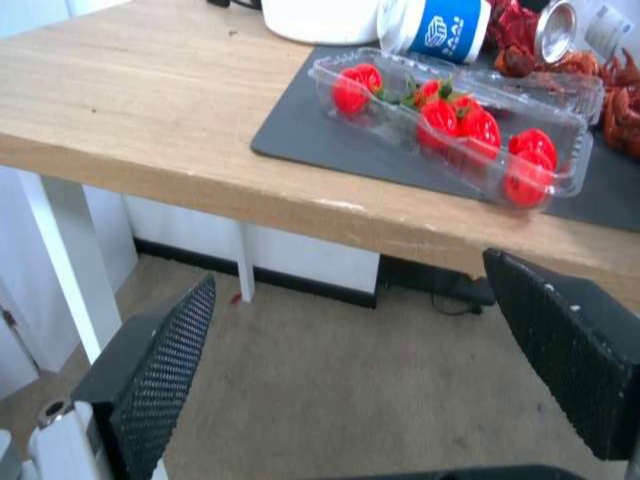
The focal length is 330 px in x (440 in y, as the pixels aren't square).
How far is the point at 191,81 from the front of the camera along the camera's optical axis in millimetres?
320

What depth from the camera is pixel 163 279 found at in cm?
114.8

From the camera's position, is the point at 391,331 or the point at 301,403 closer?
the point at 301,403

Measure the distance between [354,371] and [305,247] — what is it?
329 millimetres

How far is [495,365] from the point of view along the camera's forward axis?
1.02 m

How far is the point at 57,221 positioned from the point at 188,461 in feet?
1.92

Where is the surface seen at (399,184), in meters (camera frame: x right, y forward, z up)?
(0.054, 0.220, 0.032)

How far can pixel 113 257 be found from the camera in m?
1.07

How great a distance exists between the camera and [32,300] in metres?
0.82

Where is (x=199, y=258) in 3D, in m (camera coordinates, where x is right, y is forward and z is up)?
(-0.439, 1.179, -0.032)

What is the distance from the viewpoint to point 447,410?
91.5cm

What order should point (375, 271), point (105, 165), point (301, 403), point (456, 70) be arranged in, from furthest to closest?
point (375, 271)
point (301, 403)
point (456, 70)
point (105, 165)

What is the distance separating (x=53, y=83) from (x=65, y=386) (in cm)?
86.7

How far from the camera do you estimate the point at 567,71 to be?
33.9 centimetres

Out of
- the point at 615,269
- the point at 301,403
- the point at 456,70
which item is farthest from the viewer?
the point at 301,403

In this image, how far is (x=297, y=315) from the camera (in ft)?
3.55

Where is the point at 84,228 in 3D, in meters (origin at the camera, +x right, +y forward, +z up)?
(-0.300, 0.407, 0.018)

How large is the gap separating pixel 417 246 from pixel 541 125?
134mm

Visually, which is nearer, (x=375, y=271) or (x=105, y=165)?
(x=105, y=165)

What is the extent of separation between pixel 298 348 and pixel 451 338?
20.07 inches

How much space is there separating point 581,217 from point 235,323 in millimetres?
970

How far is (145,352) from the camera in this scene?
81mm

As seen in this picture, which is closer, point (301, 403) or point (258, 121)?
point (258, 121)
